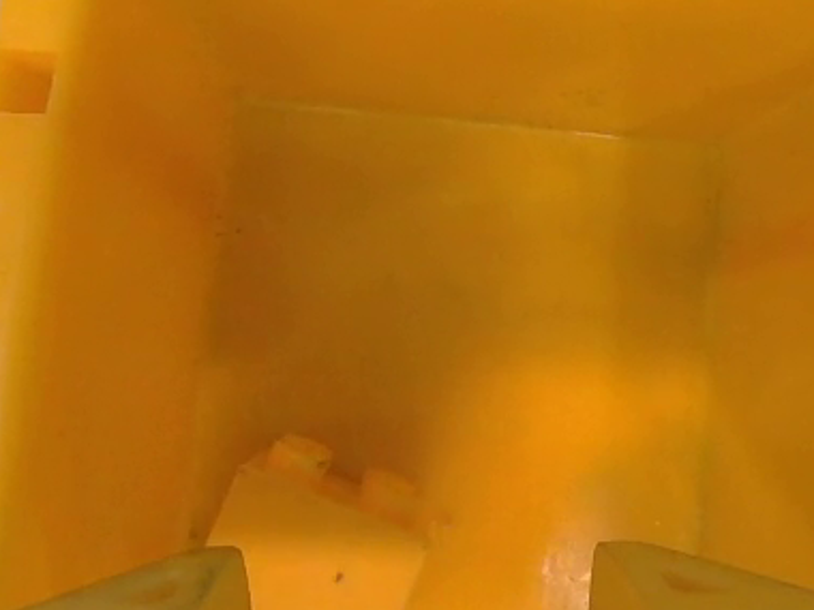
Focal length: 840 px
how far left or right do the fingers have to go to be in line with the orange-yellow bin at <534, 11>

Right 0.017m

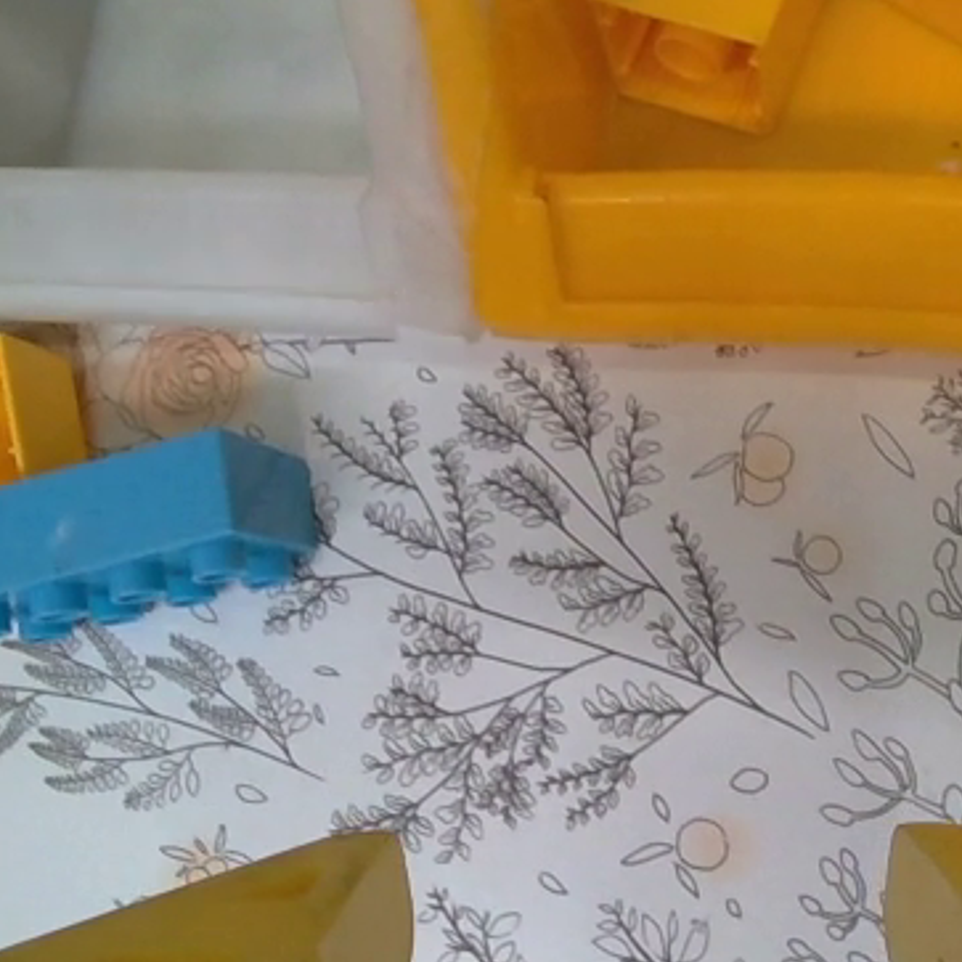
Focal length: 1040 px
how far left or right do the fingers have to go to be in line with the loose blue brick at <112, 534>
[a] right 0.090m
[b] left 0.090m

b

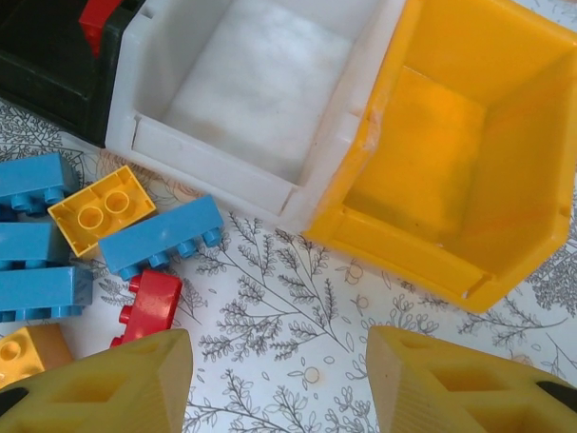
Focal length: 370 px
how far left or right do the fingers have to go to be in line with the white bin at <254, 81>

Left 0.015m

